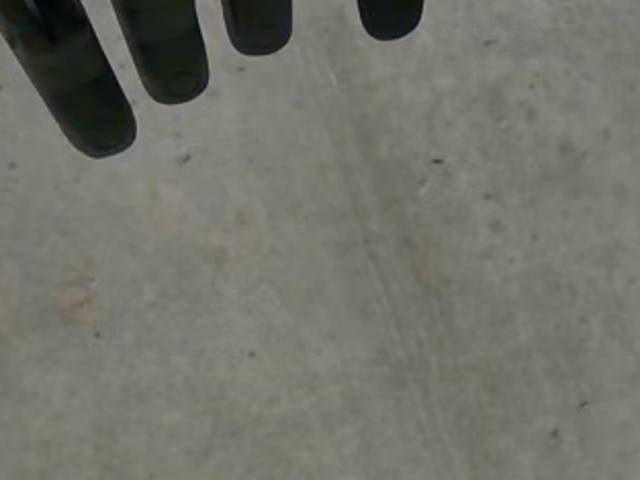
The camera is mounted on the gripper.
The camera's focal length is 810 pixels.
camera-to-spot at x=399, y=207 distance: 72 cm
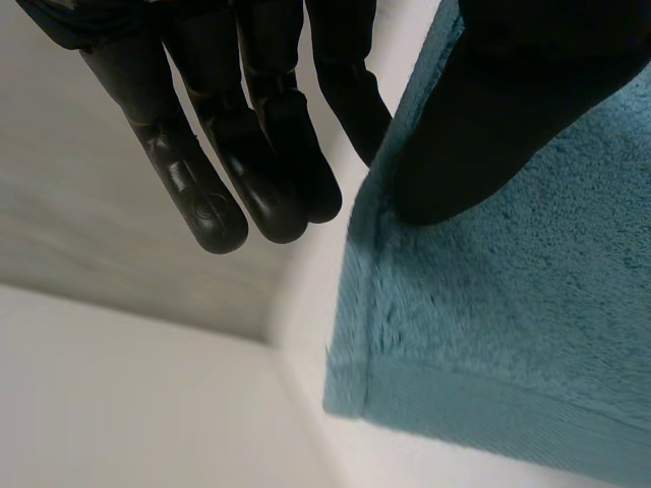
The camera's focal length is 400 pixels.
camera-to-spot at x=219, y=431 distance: 40 cm
